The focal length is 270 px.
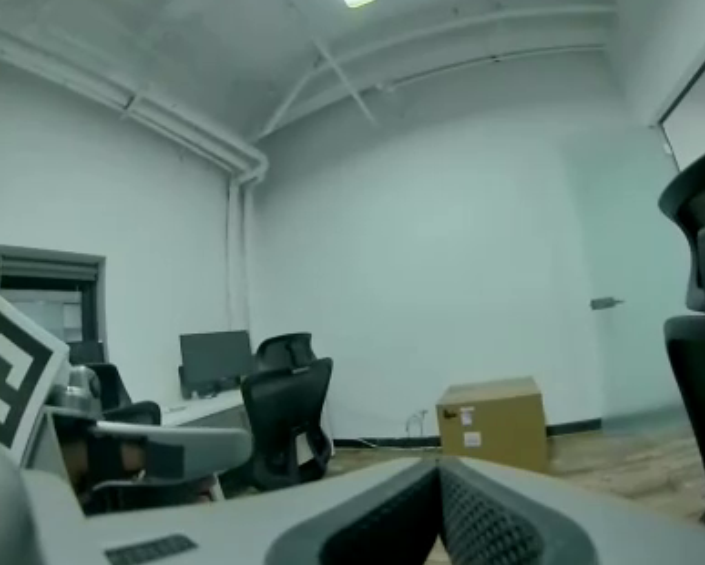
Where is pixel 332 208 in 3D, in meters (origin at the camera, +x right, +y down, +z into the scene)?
(-0.201, -0.695, 2.667)

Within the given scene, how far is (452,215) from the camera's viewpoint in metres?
2.102

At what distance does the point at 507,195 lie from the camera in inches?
74.72

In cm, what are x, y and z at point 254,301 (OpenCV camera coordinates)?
(-99.6, 17.7, 284.2)

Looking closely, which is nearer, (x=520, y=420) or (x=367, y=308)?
(x=520, y=420)

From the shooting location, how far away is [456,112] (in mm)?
2199

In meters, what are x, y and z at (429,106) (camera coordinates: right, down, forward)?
(0.618, -1.663, 2.336)

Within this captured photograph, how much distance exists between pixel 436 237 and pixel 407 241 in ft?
0.812

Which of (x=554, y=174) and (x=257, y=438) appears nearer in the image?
(x=257, y=438)

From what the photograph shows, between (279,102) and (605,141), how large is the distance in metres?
3.056

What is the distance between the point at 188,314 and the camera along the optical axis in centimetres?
231.9

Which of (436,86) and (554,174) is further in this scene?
(436,86)

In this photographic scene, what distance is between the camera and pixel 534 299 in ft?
5.606

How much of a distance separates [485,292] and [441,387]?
33.01 inches

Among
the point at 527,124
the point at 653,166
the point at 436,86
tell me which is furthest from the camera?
the point at 436,86

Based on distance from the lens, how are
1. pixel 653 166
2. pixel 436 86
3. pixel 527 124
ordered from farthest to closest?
1. pixel 436 86
2. pixel 527 124
3. pixel 653 166

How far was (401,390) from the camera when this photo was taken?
2.156m

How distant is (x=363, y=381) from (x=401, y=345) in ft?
1.615

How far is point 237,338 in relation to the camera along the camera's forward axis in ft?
7.699

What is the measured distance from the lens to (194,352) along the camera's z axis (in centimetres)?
200.0

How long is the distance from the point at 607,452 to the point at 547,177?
2.089 meters

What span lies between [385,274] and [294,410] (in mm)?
1358

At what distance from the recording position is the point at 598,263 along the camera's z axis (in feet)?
4.762
